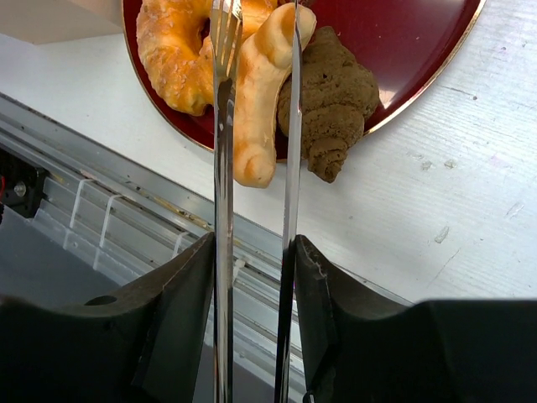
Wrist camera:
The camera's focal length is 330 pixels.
### Compute the distance along the gripper's forward axis from the finger tips to the dark-red plate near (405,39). I need it in centimetres. Number only.
16.1

### To get my fingers lined up with the dark-red plate, which way and how far do I move sideways? I need it in centimetres.
10.4 right

